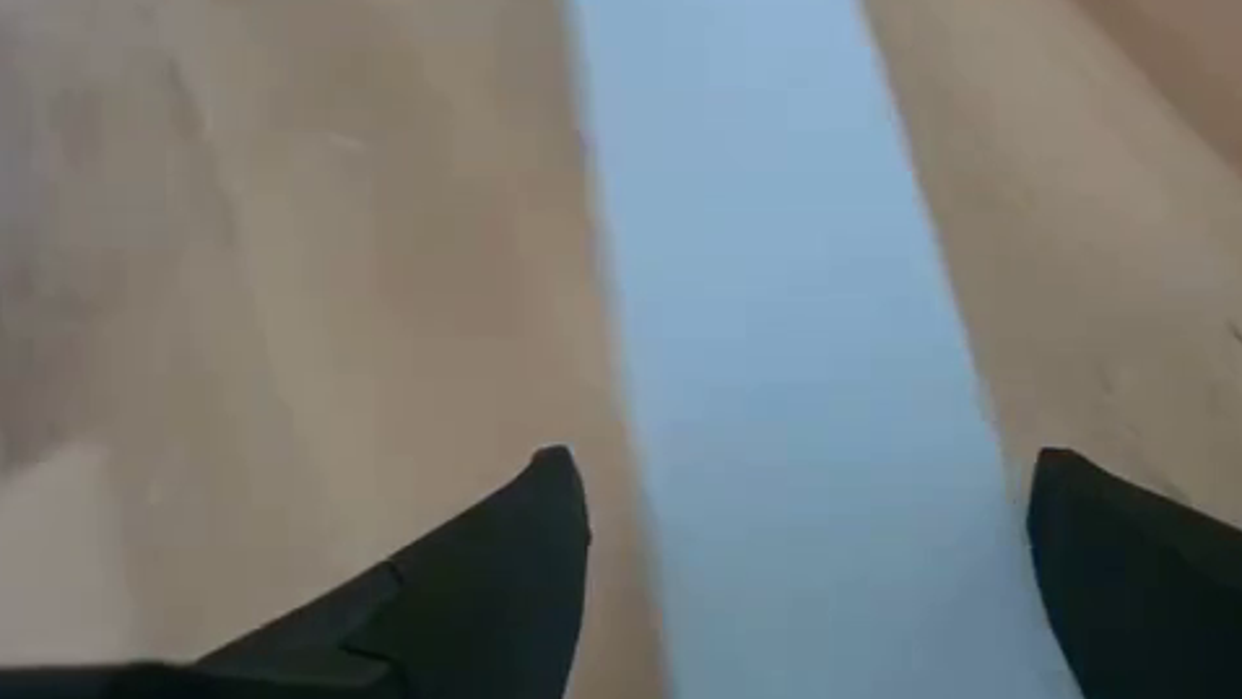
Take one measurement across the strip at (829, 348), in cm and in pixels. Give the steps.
Physical span: about 5.2 cm
Edge pixels: (626, 379), (963, 329)
Apparent span = sqrt((963 - 626)^2 + (379 - 329)^2) = 341 px
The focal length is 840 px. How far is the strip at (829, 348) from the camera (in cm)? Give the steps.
Distance = focal length * physical span / apparent span = 840 * 5.2 / 341 = 12.8 cm
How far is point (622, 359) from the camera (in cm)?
13.3
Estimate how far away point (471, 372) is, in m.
0.137
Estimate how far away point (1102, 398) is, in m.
0.118
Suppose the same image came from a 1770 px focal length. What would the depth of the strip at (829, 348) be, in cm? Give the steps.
Distance = focal length * physical span / apparent span = 1770 * 5.2 / 341 = 27.0 cm
